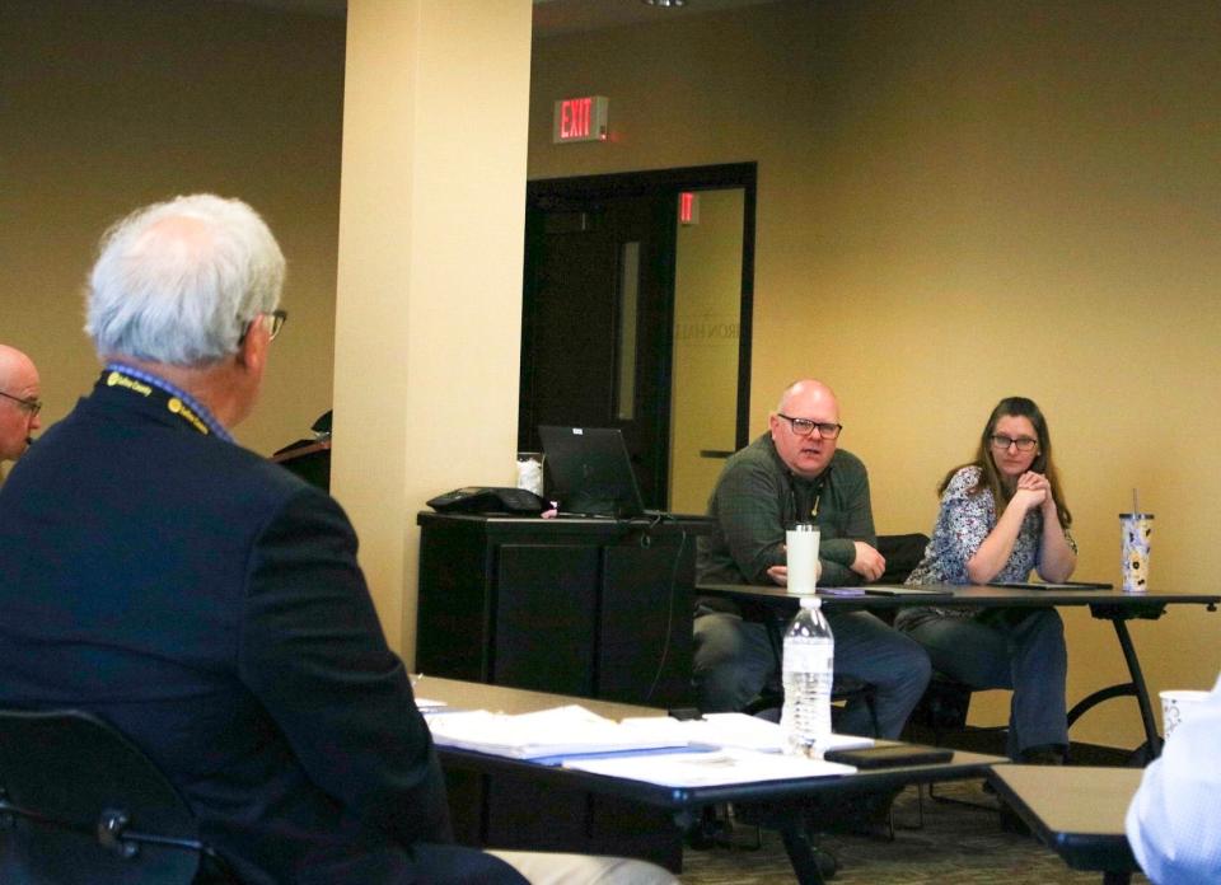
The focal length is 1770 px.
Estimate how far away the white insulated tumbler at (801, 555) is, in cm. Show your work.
Opposite edges: (801, 523), (804, 595)
Real size ≈ 19.9 cm
Size in the image = √((804 − 801)² + (595 − 523)²) = 72 px
Distance = focal length × real size / size in the image = 1770 × 19.9 / 72 = 489.2 cm
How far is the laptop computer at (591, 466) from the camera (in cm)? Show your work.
Opposite edges: (543, 472), (635, 473)
Real size ≈ 26.4 cm
Size in the image = √((635 − 543)² + (473 − 472)²) = 92 px
Distance = focal length × real size / size in the image = 1770 × 26.4 / 92 = 507.9 cm
